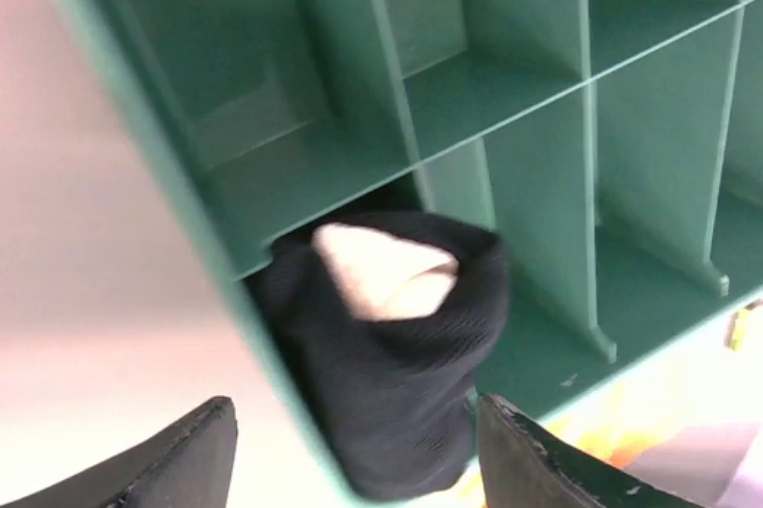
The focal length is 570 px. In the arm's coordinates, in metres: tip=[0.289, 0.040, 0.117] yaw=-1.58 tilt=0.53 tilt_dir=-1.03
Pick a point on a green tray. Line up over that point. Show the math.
Green tray: at (614, 123)
Where the gripper would land: (328, 372)
Error right in the picture ≈ 0.166 m
Error up in the picture ≈ 0.035 m
Picture right, in the arm's axes = (cos(yaw), sin(yaw)) = (cos(-1.58), sin(-1.58)) = (-0.009, -1.000)
Picture up, in the arm's axes = (-sin(yaw), cos(yaw)) = (1.000, -0.009)
Move = error right · picture right + error up · picture up = 0.166 · (-0.009, -1.000) + 0.035 · (1.000, -0.009) = (0.034, -0.166) m
New position = tip + move = (0.289, 0.040) + (0.034, -0.166) = (0.323, -0.126) m
Length of the move = √(0.034² + (-0.166)²) = 0.169 m
Lined up to begin with (within 0.02 m)? 0.169 ≥ 0.02, so no
